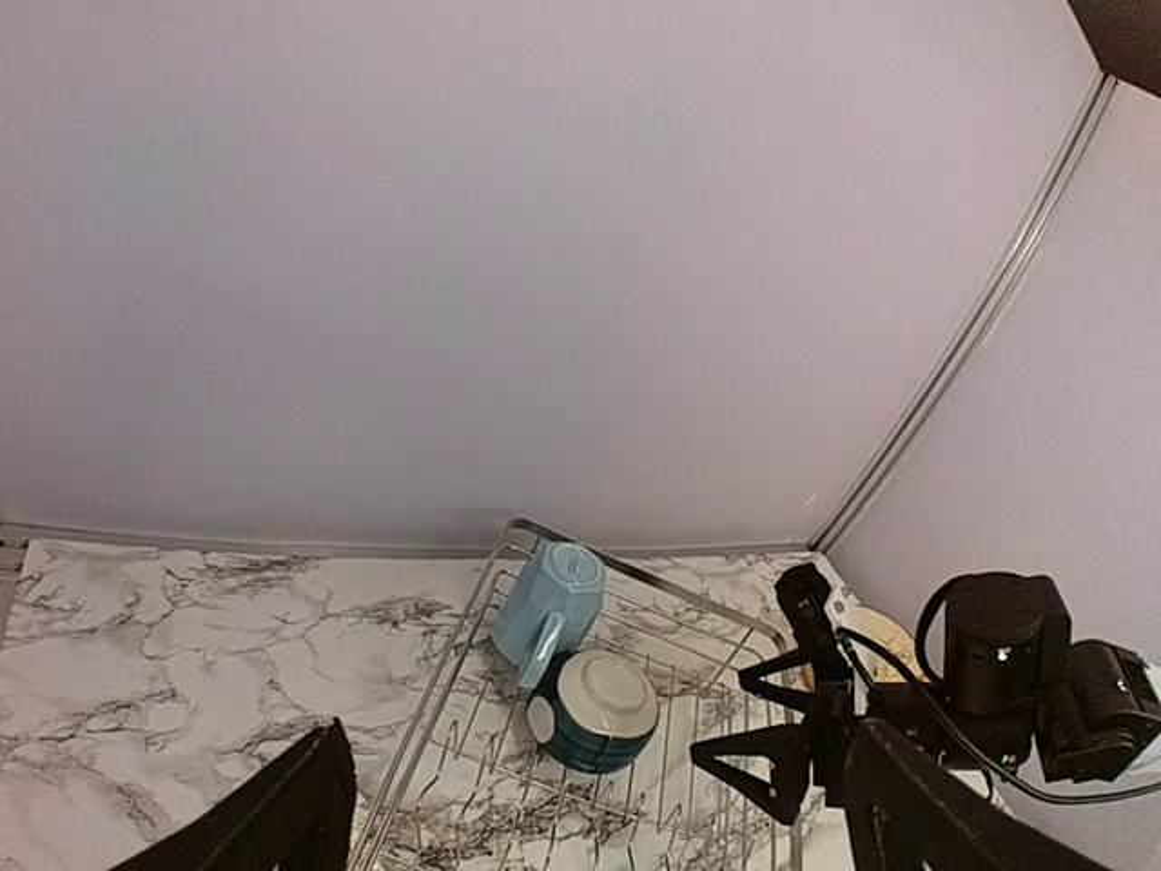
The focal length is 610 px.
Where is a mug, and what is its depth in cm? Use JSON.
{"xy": [550, 612], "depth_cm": 49.8}
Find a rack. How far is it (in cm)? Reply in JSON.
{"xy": [468, 797], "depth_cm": 43.4}
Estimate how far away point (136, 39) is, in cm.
26.4
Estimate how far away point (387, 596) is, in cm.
57.1
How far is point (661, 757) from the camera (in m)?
0.542
